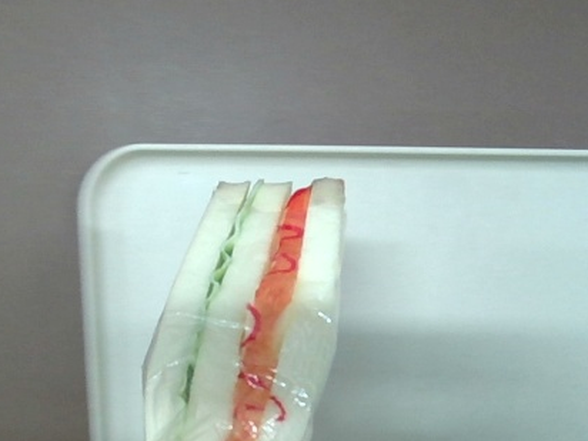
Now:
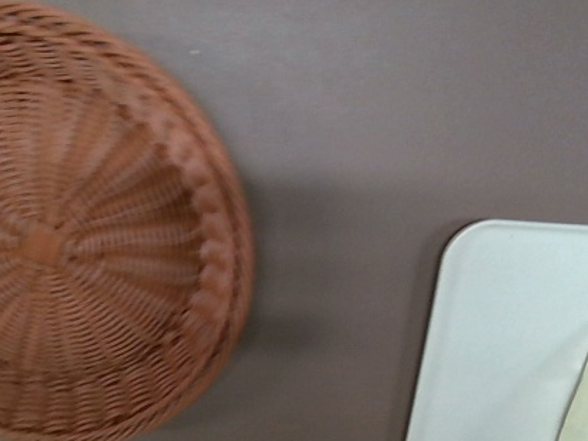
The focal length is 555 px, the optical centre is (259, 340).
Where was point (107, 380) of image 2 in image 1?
out of view
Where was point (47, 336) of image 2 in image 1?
out of view
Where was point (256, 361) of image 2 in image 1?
out of view
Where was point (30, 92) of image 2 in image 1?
out of view
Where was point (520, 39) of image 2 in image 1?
out of view
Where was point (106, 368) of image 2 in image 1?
out of view
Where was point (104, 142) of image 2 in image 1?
out of view
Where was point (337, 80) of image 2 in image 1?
out of view
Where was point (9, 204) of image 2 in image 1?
out of view
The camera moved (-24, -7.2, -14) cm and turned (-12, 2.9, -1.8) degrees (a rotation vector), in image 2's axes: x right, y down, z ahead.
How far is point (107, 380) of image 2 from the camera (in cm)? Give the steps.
Match in image 1: out of view, so can't triangulate
Depth ≈ 43.2 cm
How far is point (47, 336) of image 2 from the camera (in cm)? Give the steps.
Match in image 1: out of view, so can't triangulate
Depth ≈ 42.4 cm
